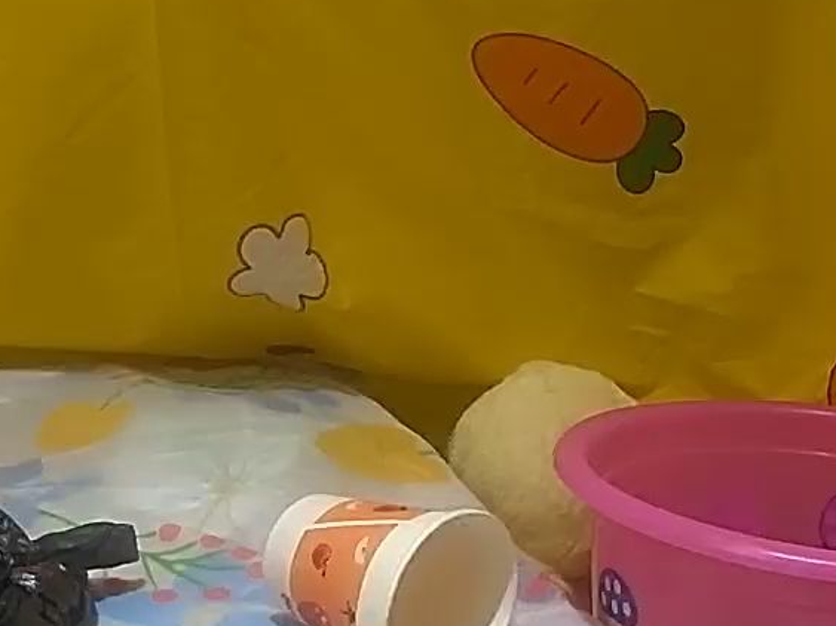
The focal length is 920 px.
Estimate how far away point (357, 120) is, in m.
0.583
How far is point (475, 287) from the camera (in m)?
0.641
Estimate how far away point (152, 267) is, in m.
0.563
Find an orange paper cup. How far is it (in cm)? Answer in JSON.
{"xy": [397, 586], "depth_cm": 30.5}
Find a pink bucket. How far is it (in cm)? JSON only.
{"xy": [768, 567], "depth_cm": 27.1}
